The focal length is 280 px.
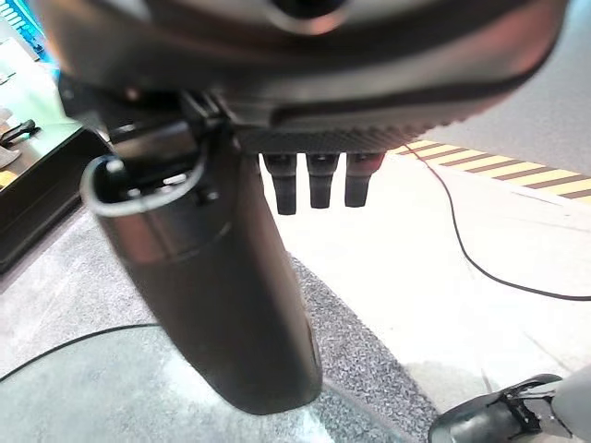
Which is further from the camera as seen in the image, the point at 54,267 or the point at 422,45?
the point at 54,267

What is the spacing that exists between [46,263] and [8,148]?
717 mm

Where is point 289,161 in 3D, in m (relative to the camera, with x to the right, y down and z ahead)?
(-0.003, -0.030, 0.119)

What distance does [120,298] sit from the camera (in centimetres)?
69.9

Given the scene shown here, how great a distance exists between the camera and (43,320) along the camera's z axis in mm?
734

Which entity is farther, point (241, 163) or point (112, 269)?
point (112, 269)

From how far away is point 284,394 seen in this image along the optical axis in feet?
0.286

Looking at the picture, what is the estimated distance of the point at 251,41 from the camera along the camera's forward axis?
4.5 cm

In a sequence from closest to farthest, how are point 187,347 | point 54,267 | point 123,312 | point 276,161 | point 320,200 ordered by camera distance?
point 187,347 < point 276,161 < point 320,200 < point 123,312 < point 54,267

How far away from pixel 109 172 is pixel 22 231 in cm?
130.6

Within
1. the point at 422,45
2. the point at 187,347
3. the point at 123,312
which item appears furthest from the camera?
the point at 123,312

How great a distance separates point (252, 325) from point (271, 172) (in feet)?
0.258

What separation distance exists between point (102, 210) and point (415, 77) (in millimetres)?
60

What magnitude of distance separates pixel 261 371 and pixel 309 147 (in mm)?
63

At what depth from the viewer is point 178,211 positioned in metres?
0.051

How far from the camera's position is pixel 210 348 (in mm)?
70

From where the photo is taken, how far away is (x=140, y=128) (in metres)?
0.050

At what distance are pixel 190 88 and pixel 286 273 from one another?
1.94 inches

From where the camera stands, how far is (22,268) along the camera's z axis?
918 mm

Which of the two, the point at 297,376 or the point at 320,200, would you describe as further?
the point at 320,200

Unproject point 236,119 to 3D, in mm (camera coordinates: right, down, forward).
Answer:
(-12, -23, 57)

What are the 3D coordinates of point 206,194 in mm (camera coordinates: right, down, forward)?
(-17, -7, 54)

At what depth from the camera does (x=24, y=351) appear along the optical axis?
0.680 meters
